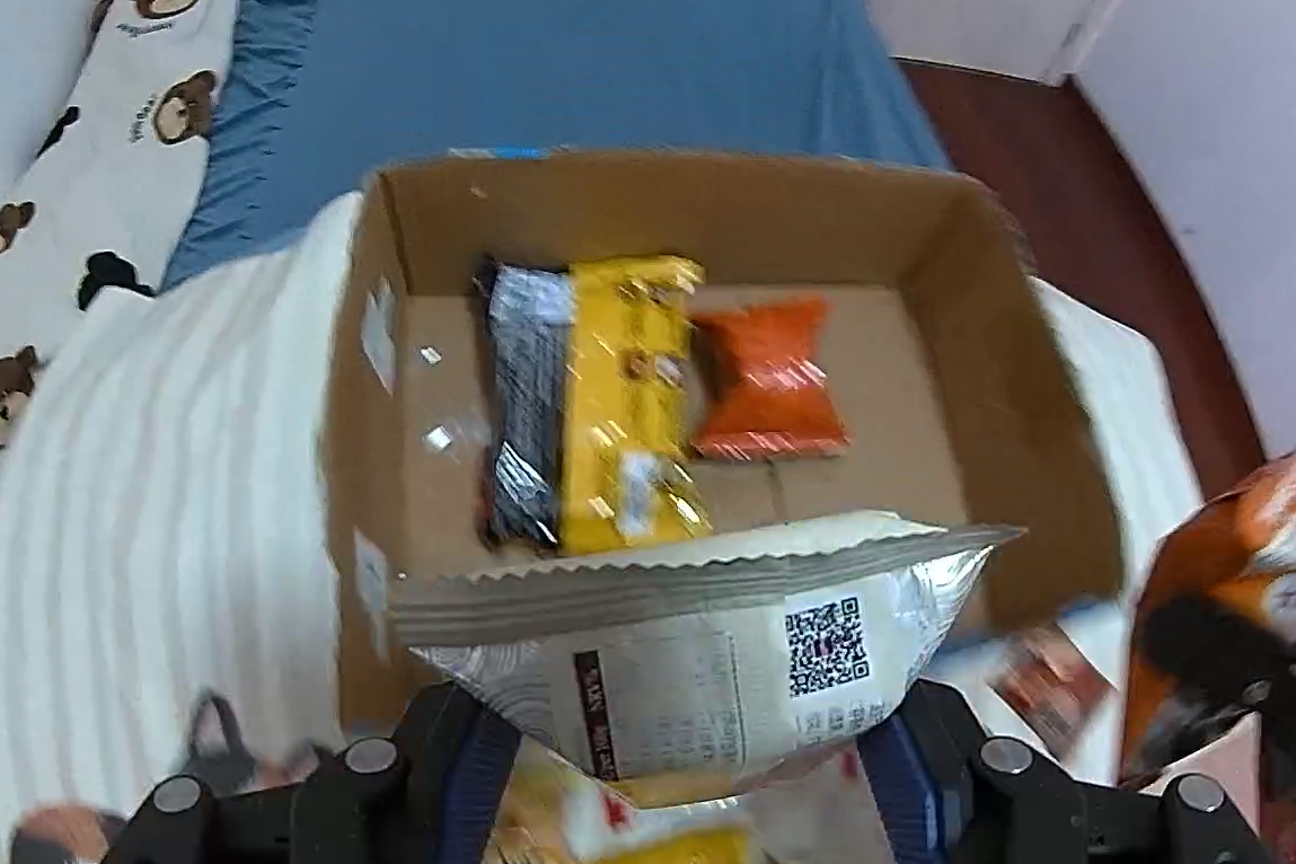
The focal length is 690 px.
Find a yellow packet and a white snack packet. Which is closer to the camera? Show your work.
Yellow packet: at (629, 493), depth ≈ 31.0 cm
White snack packet: at (723, 657), depth ≈ 8.2 cm
Depths: 8.2 < 31.0
Answer: white snack packet
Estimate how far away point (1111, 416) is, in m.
0.437
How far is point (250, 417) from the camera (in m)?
0.317
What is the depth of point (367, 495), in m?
0.273
